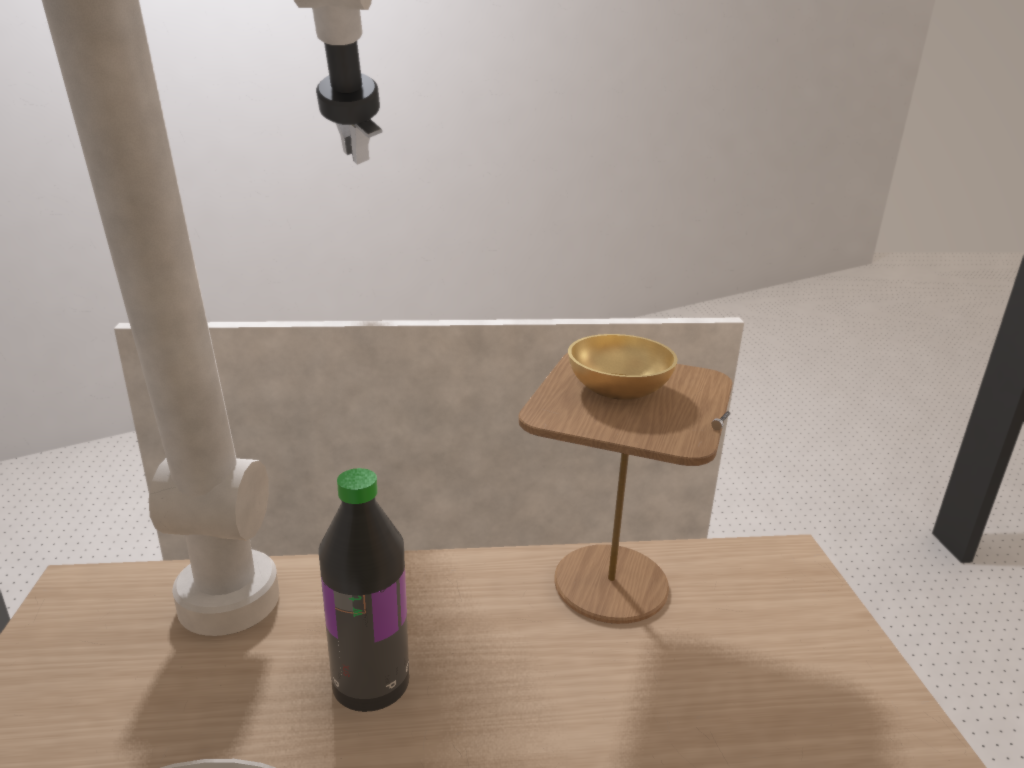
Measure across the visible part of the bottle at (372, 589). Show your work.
Actual size ≈ 6.5 cm
Edge pixels: (322, 591), (405, 588)
Size in pixels = √((405 − 322)² + (591 − 588)²) = 83 px
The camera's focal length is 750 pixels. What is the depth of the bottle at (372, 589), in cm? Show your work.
Distance from the camera = focal length × actual size / size in pixels = 750 × 6.5 / 83 = 58.7 cm
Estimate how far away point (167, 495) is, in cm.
66.0
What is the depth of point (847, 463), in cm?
270.3
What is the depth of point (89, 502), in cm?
235.1
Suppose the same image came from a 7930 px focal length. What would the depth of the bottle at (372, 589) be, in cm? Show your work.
Distance from the camera = focal length × actual size / size in pixels = 7930 × 6.5 / 83 = 621.0 cm
